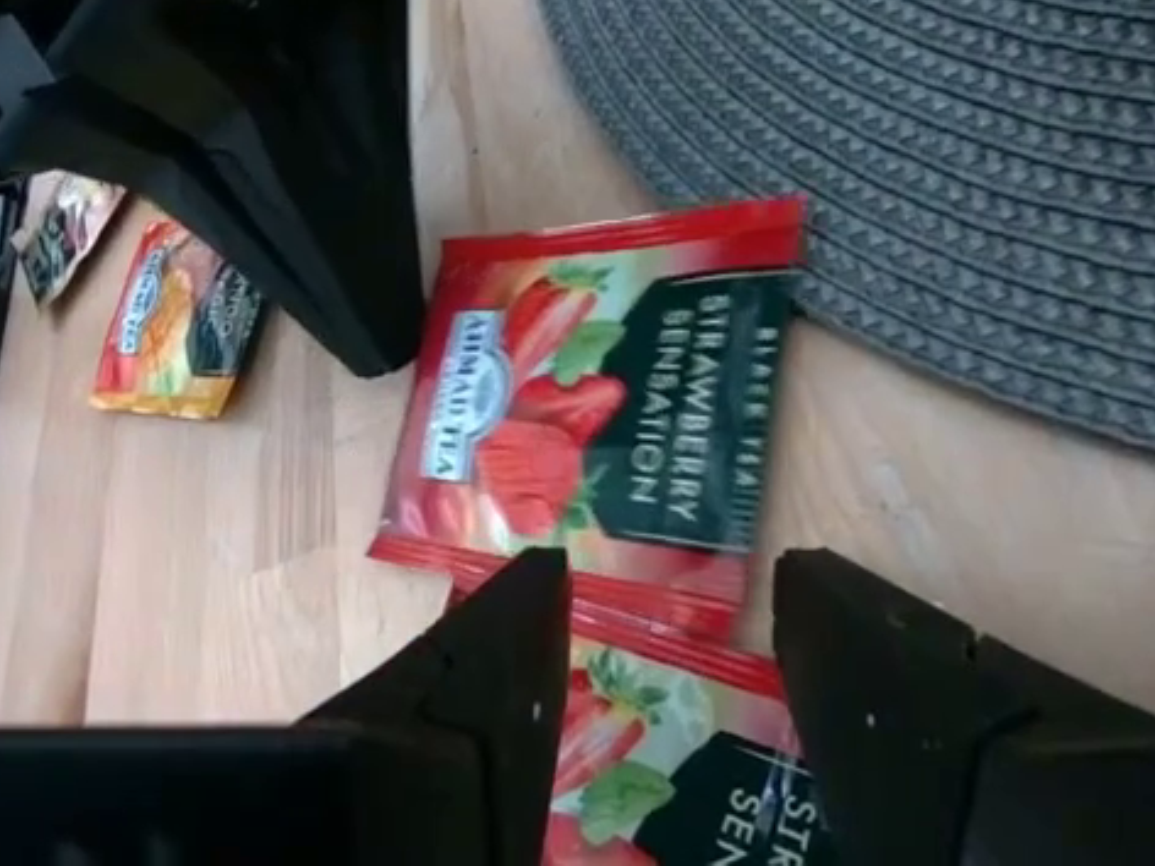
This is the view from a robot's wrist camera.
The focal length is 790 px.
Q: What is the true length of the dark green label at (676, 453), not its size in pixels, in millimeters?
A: 43 millimeters.
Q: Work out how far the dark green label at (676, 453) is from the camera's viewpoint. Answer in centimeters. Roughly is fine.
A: 12 centimeters.
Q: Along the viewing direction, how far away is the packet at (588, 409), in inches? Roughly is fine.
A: 5 inches.
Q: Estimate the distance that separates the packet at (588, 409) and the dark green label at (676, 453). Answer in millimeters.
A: 19 millimeters.
